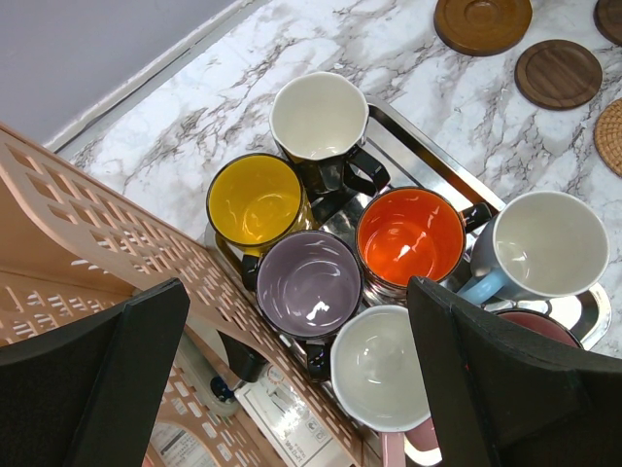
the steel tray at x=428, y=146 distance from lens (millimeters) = 411
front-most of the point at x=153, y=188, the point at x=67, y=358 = point at x=67, y=358
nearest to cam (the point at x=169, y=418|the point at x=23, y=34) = point at x=169, y=418
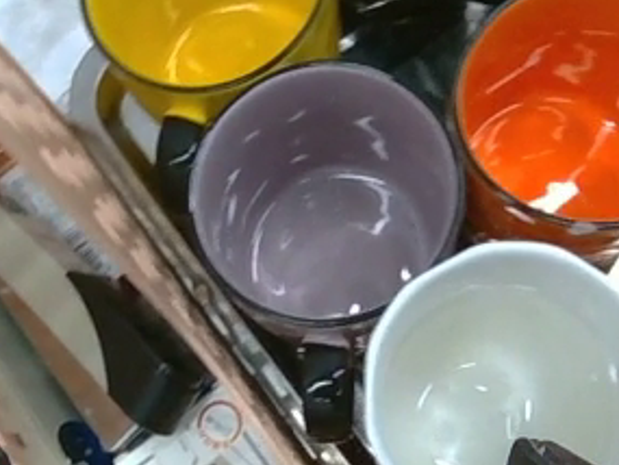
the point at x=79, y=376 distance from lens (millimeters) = 308
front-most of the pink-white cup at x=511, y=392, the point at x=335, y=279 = pink-white cup at x=511, y=392
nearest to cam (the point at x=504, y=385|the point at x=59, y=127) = point at x=504, y=385
